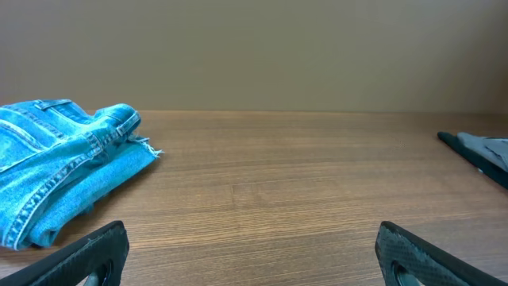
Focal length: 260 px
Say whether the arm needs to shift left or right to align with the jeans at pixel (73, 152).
left
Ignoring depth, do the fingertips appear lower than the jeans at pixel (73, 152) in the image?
yes
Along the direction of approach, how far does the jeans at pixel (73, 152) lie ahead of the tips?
0.205 m
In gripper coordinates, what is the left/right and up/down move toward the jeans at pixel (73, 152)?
0.223 m to the left; 0.075 m down
